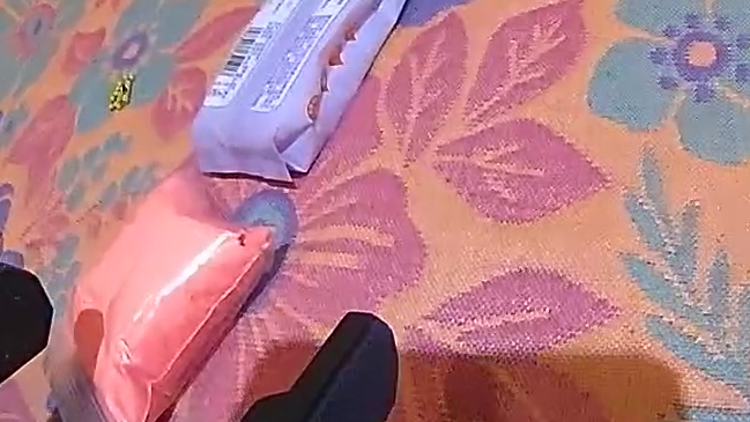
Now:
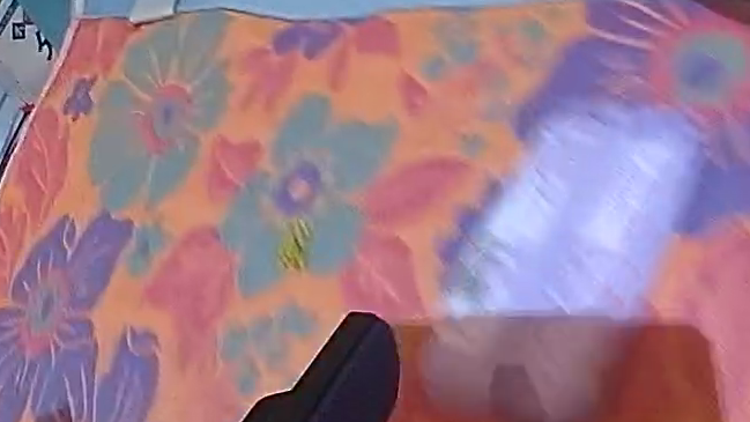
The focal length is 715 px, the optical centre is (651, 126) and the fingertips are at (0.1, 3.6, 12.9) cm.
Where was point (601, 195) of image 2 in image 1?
out of view
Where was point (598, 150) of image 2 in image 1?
out of view
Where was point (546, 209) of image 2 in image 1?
[291, 2]
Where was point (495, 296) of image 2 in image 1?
[246, 64]
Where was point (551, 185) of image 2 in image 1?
out of view
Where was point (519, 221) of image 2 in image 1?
[271, 13]
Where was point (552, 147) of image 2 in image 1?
out of view
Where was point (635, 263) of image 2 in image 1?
[353, 31]
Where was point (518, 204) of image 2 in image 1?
[273, 3]
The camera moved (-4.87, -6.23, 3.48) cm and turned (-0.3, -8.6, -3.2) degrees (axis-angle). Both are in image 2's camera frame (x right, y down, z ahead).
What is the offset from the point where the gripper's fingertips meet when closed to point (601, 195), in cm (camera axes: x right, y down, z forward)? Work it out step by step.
Same point in image 1: out of view, so can't triangulate
Depth ≈ 16.8 cm
Right of the camera = (x − centre x) × depth / focal length = (601 − 651) × 16.8 / 715 = -1.2 cm
Down from the camera = (y − centre y) × depth / focal length = (195 − 126) × 16.8 / 715 = 1.6 cm
Offset = (right, down, depth) − fingertips = (-1.2, 1.6, 16.8) − (0.1, 3.6, 12.9) = (-1.3, -2.0, 3.9) cm
Between the fingers? no
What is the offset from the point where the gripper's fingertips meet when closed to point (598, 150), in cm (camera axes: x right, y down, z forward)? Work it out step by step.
Same point in image 1: out of view, so can't triangulate
Depth ≈ 17.7 cm
Right of the camera = (x − centre x) × depth / focal length = (598 − 651) × 17.7 / 715 = -1.3 cm
Down from the camera = (y − centre y) × depth / focal length = (150 − 126) × 17.7 / 715 = 0.6 cm
Offset = (right, down, depth) − fingertips = (-1.3, 0.6, 17.7) − (0.1, 3.6, 12.9) = (-1.4, -3.0, 4.8) cm
Between the fingers? no
